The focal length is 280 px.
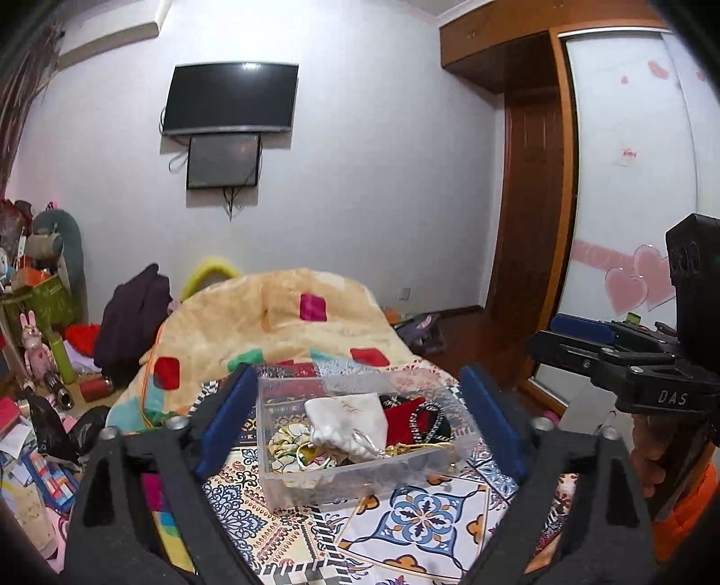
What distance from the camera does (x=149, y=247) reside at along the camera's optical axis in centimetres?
122.2

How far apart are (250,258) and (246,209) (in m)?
0.29

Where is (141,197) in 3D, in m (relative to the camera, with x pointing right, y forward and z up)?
(-1.219, 1.113, 0.519)

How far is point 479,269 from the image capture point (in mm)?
2314

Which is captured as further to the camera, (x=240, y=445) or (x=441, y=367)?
(x=441, y=367)

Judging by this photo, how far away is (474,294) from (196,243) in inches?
88.41

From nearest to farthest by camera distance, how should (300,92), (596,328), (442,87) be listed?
(596,328)
(300,92)
(442,87)

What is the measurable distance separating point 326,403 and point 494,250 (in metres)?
2.35

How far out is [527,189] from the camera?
181.3 cm

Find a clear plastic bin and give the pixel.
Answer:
[360,477]

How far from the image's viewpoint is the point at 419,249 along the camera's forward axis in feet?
6.46

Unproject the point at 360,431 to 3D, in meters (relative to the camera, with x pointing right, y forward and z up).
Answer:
(-0.001, 0.281, -0.157)

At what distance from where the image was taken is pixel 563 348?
0.12 metres

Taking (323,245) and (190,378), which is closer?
(190,378)

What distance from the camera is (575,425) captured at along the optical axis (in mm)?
647

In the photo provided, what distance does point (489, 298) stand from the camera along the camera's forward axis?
91.79 inches

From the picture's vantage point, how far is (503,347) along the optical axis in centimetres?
194.0

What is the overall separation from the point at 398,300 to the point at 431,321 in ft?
1.47
